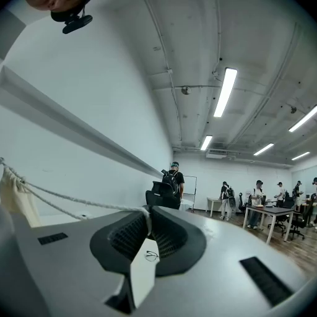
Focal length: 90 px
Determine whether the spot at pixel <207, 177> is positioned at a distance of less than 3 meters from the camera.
No.
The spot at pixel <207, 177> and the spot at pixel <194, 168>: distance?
About 0.88 meters.
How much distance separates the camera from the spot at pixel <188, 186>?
About 4.75 meters.
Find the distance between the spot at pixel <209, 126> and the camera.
About 3.19 meters.
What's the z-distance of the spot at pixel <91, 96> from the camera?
About 0.58 meters.
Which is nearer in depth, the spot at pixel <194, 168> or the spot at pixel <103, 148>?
The spot at pixel <103, 148>.
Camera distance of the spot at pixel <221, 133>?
About 3.45 meters.
